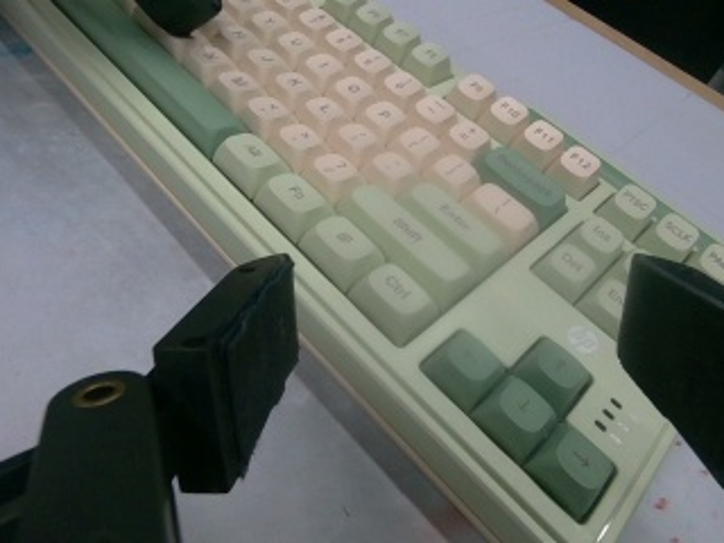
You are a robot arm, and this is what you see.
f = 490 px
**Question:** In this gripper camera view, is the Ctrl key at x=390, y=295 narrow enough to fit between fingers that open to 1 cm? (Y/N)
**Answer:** N

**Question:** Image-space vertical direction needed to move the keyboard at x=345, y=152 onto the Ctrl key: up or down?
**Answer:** down

